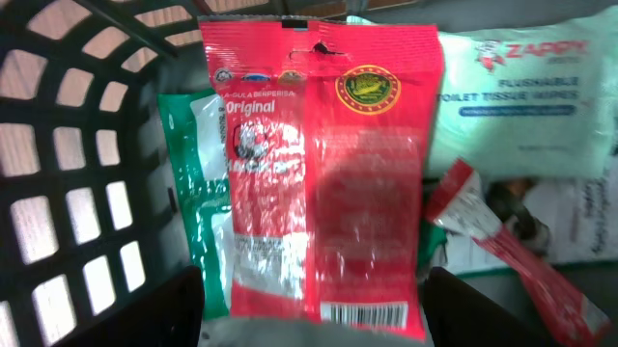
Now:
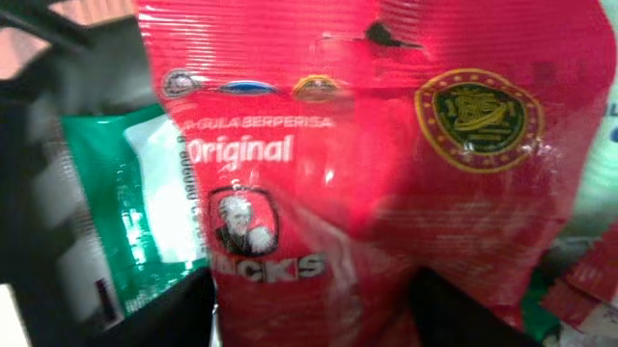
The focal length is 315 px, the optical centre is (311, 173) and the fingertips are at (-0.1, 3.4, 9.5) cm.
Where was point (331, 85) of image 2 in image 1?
[297, 75]
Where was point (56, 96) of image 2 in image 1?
[155, 83]
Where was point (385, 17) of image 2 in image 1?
[324, 40]
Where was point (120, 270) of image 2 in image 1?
[181, 184]
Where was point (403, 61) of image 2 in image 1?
[333, 62]
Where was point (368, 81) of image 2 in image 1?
[315, 72]
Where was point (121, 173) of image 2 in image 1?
[186, 127]
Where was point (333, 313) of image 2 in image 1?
[293, 192]
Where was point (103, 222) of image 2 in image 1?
[174, 156]
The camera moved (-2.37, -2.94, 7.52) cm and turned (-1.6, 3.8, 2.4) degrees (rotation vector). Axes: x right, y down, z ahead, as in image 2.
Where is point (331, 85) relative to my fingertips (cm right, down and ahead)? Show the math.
Match in image 1: (297, 75)
Lens distortion: small
Without the rotation = (297, 75) rotated by (1.6, -3.8, -2.4) degrees = (271, 66)
Parallax in x = 271 - 331 = -60 px
Pixels from centre = 271 - 311 = -40 px
Depth = (focal length * move right - pixels from centre * move ahead) / parallax = (315 * (-2.37) - (-40) * 7.52) / (-60) = (-746.55 - (-300.8)) / (-60) = -445.75 / (-60) = 7.4 cm
Right of the camera = (x - centre x) * depth / focal length = (331 - 311) * 7.4 / 315 = 0.5 cm
Down from the camera = (y - centre y) * depth / focal length = (85 - 173) * 7.4 / 315 = -2.1 cm
Offset = (right, down, depth) - fingertips = (0.5, -2.1, 7.4) - (-0.1, 3.4, 9.5) = (0.6, -5.5, -2.1) cm
Between the fingers? no
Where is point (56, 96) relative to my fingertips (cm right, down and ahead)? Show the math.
Match in image 1: (155, 83)
Lens distortion: small
Without the rotation = (155, 83) rotated by (1.6, -3.8, -2.4) degrees = (123, 77)
Parallax in x = 123 - 56 = 67 px
Pixels from centre = 123 - 311 = -188 px
Depth = (focal length * move right - pixels from centre * move ahead) / parallax = (315 * (-2.37) - (-188) * 7.52) / 67 = (-746.55 - (-1413.76)) / 67 = 667.21 / 67 = 10.0 cm
Right of the camera = (x - centre x) * depth / focal length = (56 - 311) * 10.0 / 315 = -8.1 cm
Down from the camera = (y - centre y) * depth / focal length = (96 - 173) * 10.0 / 315 = -2.4 cm
Offset = (right, down, depth) - fingertips = (-8.1, -2.4, 10.0) - (-0.1, 3.4, 9.5) = (-8.0, -5.8, 0.5) cm
Between the fingers? no
